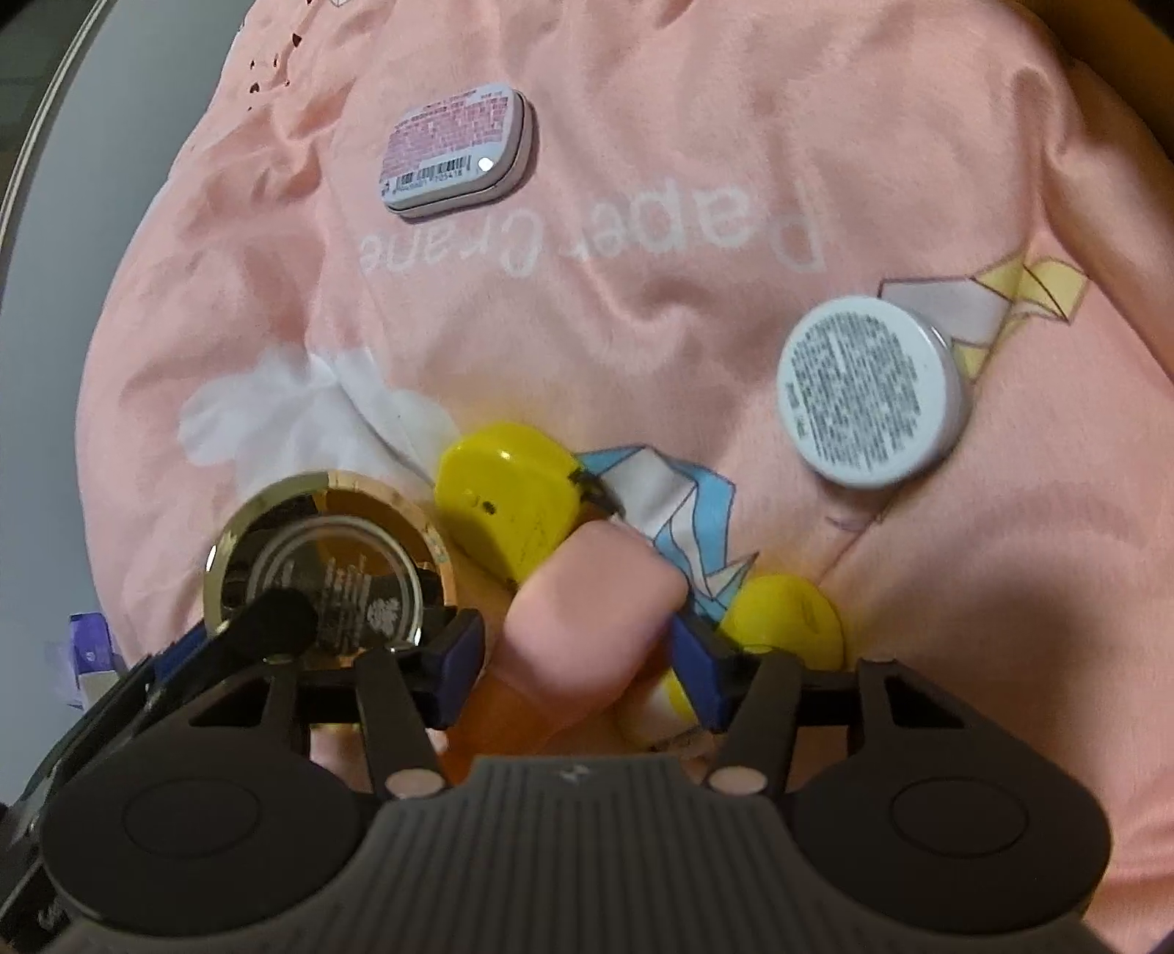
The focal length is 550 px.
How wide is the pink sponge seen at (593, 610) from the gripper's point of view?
Approximately 0.037 m.
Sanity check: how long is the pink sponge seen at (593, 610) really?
Approximately 0.053 m.
